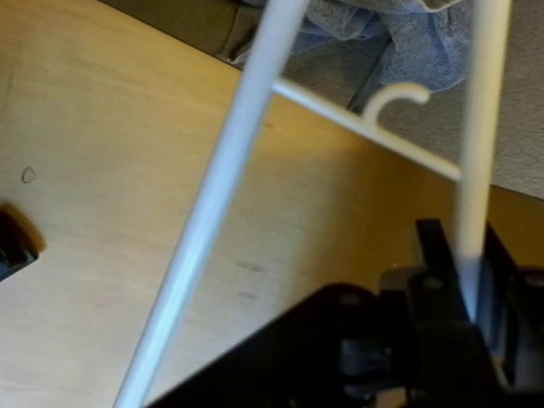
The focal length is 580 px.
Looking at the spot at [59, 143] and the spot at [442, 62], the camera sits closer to the spot at [59, 143].
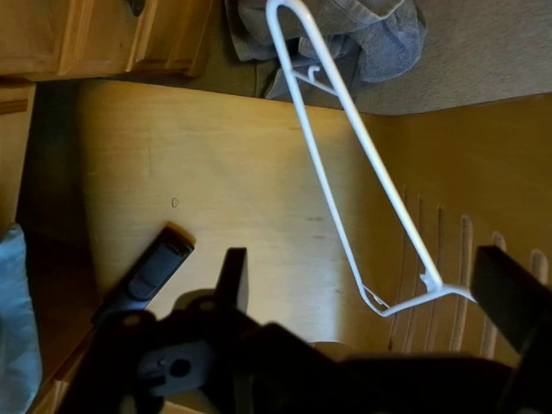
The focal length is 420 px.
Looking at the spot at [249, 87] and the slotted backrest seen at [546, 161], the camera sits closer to the slotted backrest seen at [546, 161].
